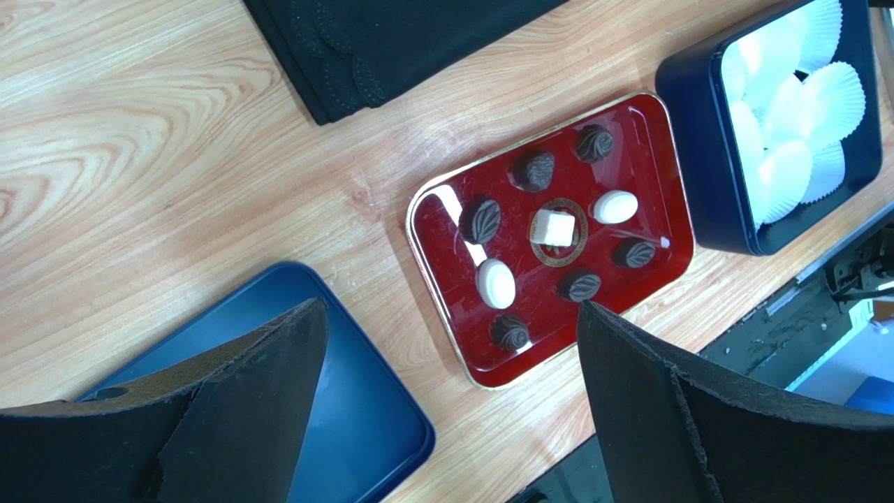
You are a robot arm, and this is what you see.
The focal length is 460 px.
Question: For alignment with the red tray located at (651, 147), would you move the gripper left or right? Reply in plain English.
Answer: Right, judging by the image.

Question: How far off are the gripper fingertips from the pale cube? Reply in plain English.
Answer: Distance is 21.4 centimeters.

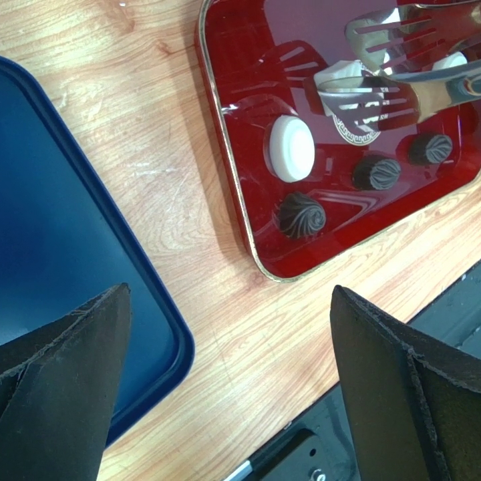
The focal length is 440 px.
Question: For alignment with the white round, would you move the gripper left or right? Reply in plain English.
Answer: Right, judging by the image.

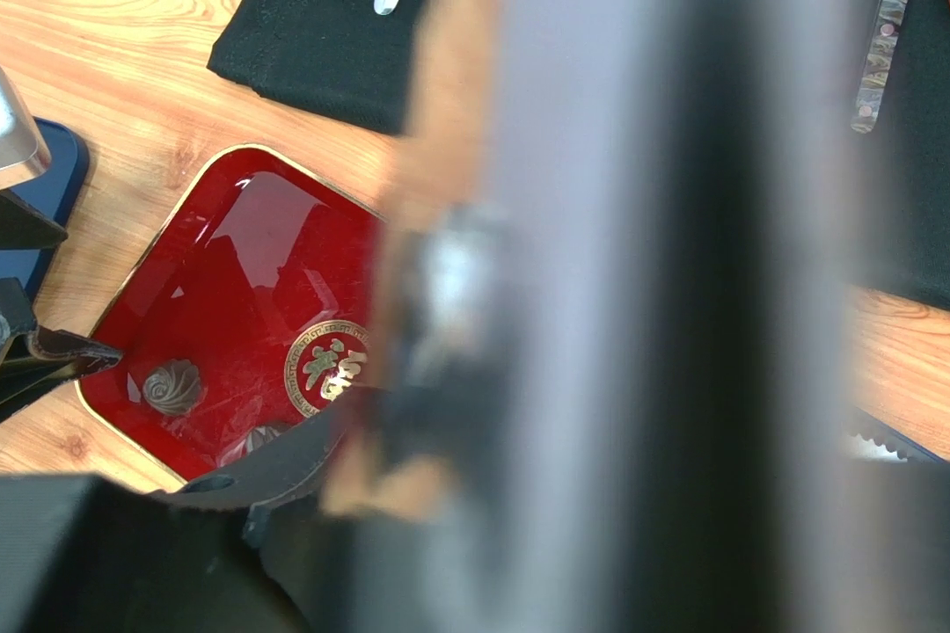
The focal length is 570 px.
Question: For alignment with the tray located at (238, 264), would you move the gripper left or right? Reply in plain English.
Answer: Left, judging by the image.

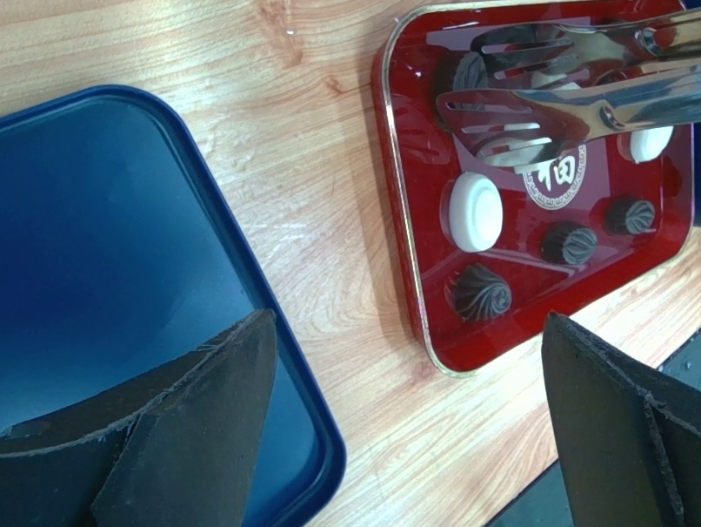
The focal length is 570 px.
Question: For alignment with the blue tray located at (43, 293), would you move the gripper left or right? Reply in plain English.
Answer: Left, judging by the image.

